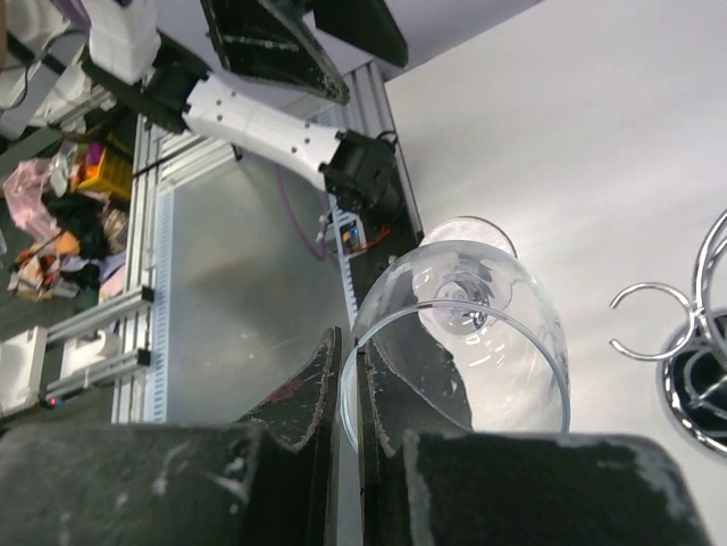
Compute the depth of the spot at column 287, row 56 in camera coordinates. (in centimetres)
23.8 centimetres
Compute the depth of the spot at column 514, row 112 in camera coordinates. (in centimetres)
62.0 centimetres
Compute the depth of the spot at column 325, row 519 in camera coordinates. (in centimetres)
6.2 centimetres
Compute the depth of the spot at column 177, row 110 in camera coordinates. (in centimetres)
53.0 centimetres
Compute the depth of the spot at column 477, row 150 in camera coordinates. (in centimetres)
62.4 centimetres
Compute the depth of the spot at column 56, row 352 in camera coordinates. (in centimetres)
86.2 centimetres
